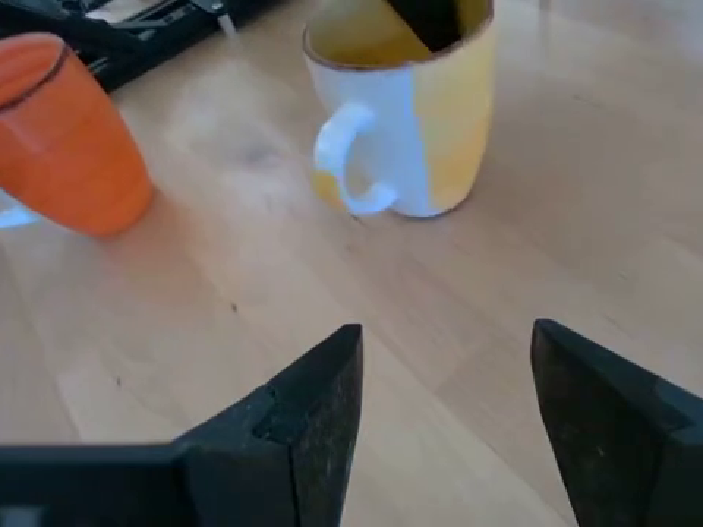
**Question:** What is the depth gap between the gripper fingertips and the orange mug @ (31,131), along the approach direction only?
**Answer:** 15.3 cm

**Question:** In the gripper's frame of reference, is the orange mug @ (31,131) up or down from the jaws' axis, and how much?
**Answer:** 3.6 cm up

**Question:** Where does the orange mug @ (31,131) sit laterally compared with the fingertips?
**Answer:** 20.2 cm to the left

